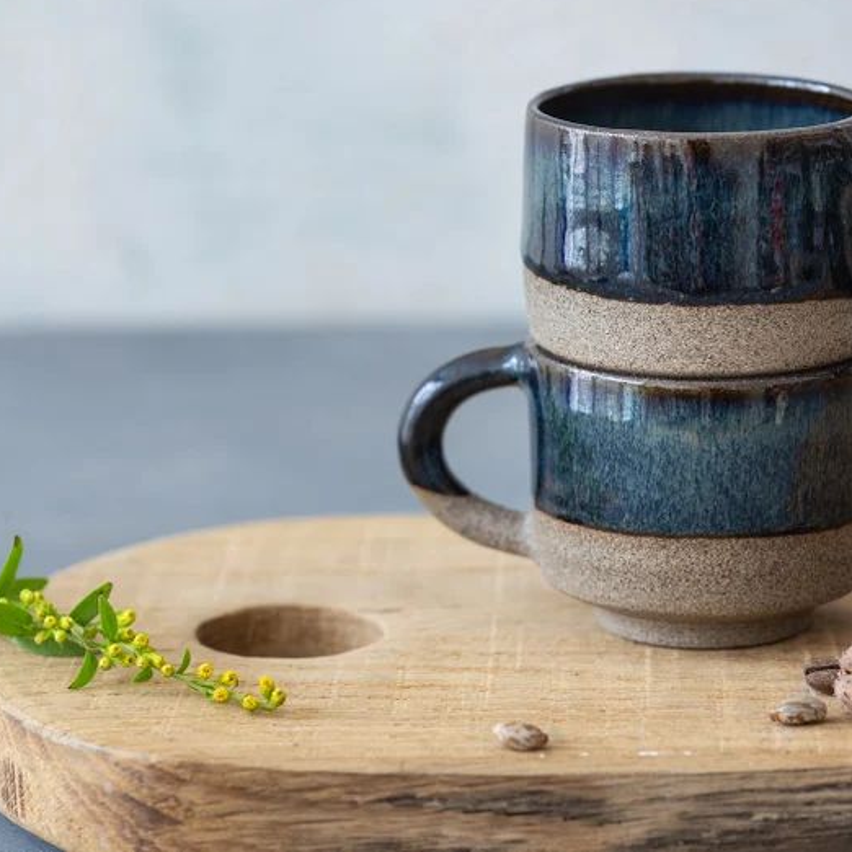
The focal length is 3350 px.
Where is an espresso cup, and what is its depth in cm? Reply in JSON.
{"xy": [673, 490], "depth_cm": 69.6}
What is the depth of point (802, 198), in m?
0.680
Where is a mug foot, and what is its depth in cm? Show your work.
Location: (702, 630)
Endpoints: (601, 625), (810, 625)
Span in the image = 810 − 601 = 209 px
Actual span ≈ 4.5 cm
Distance = focal length × actual span / span in the image = 3350 × 4.5 / 209 = 72.1 cm
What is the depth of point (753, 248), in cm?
67.9
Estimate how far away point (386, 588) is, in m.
0.761
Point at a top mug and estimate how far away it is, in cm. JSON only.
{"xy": [728, 224], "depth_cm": 67.7}
